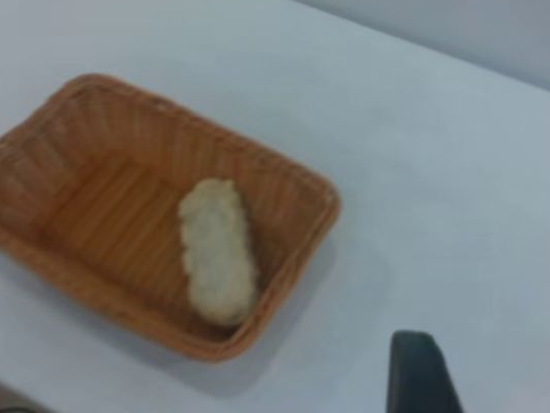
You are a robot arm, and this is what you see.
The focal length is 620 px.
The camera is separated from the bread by 53.9 cm.
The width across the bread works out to 6.2 cm.
